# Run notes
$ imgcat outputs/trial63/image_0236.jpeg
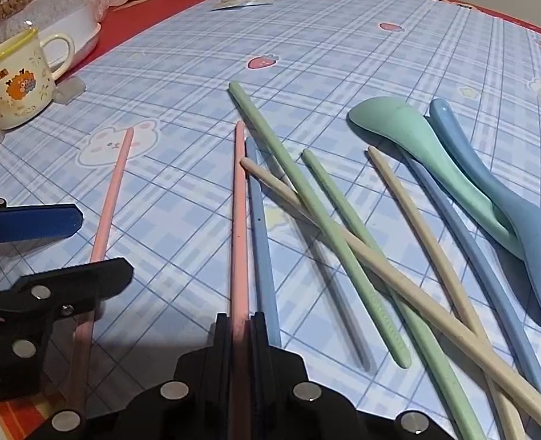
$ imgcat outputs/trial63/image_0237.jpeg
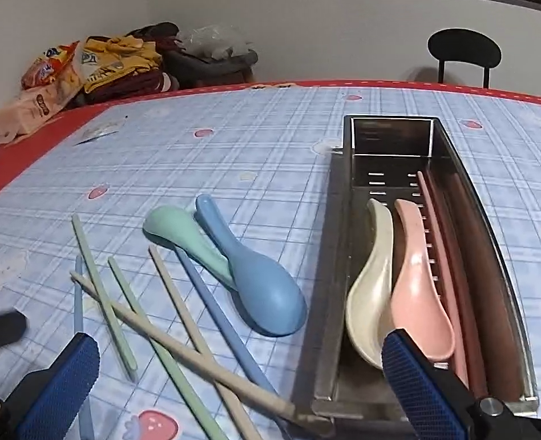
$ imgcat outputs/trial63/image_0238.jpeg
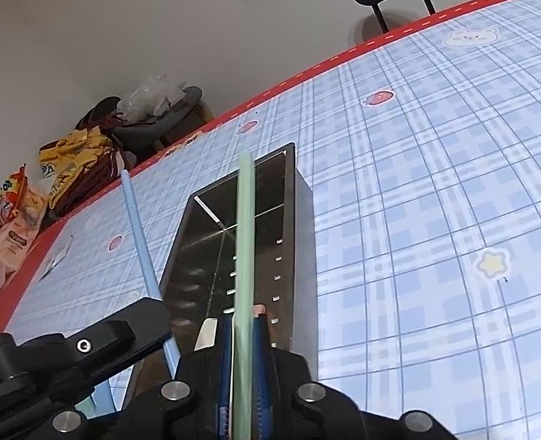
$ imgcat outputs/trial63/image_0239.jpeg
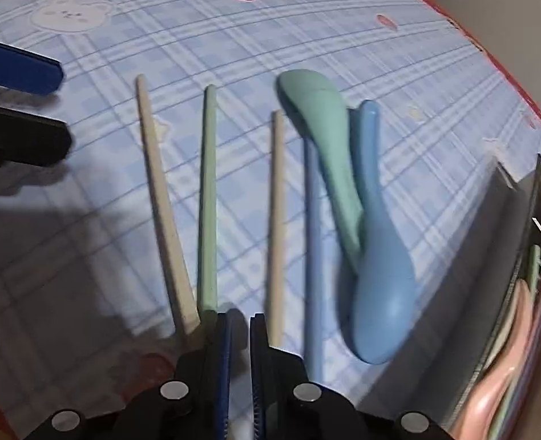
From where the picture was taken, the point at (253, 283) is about 15 cm away.
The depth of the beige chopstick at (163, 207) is 15 cm.
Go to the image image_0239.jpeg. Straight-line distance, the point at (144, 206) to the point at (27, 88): 8 cm.
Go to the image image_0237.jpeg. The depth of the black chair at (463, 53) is 89 cm.
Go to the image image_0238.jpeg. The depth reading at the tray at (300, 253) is 18 cm.
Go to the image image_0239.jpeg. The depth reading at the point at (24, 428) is 9 cm.
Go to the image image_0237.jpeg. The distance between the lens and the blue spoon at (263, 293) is 20 cm.
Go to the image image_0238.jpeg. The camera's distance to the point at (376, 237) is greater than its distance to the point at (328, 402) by 12 cm.
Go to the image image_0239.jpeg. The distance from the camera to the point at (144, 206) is 15 cm.
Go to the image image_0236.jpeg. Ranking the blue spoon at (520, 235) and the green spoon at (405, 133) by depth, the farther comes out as the green spoon.
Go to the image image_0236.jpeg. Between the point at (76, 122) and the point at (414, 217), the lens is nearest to the point at (414, 217).
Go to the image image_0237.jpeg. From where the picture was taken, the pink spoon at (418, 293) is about 18 cm away.
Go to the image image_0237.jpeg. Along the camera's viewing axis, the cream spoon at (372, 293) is 19 cm out.
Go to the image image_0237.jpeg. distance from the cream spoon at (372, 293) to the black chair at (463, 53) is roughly 106 cm
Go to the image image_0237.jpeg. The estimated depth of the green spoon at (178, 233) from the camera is 26 cm.
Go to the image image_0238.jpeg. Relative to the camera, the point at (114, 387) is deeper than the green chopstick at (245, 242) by 10 cm.
